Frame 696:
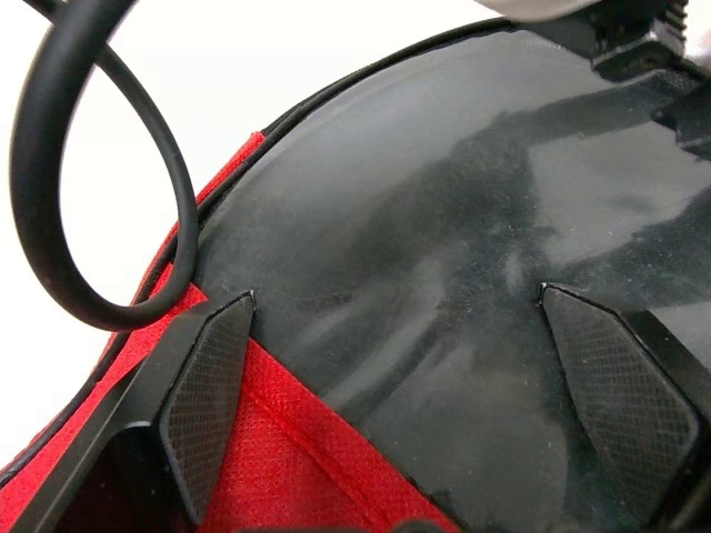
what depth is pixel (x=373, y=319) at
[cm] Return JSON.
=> {"result_cm": 10.7}
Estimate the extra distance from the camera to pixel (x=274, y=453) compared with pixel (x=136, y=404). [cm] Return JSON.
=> {"result_cm": 2.8}
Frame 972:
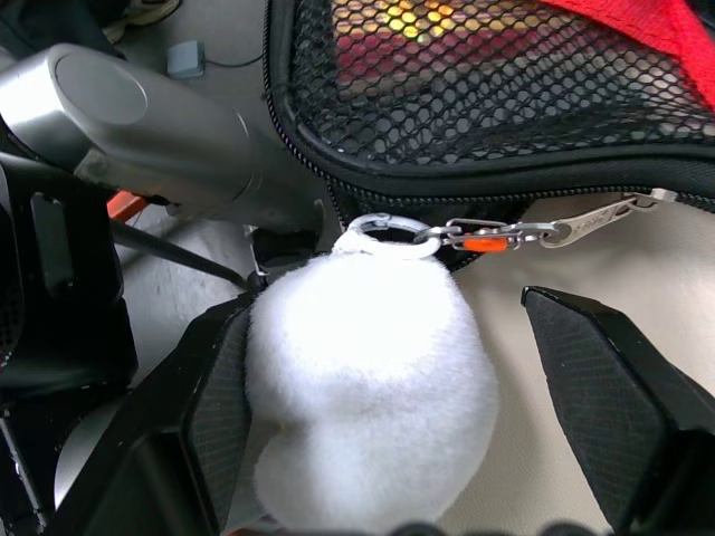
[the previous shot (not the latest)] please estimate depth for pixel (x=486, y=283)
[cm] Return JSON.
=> {"result_cm": 10.9}
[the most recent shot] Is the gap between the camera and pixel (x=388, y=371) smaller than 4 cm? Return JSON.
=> {"result": false}
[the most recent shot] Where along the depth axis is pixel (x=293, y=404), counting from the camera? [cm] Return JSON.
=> {"result_cm": 8.1}
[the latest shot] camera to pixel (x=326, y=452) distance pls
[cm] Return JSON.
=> {"result_cm": 8.0}
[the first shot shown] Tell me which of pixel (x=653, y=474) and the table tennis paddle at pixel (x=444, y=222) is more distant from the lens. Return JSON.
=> {"result": "table tennis paddle at pixel (x=444, y=222)"}
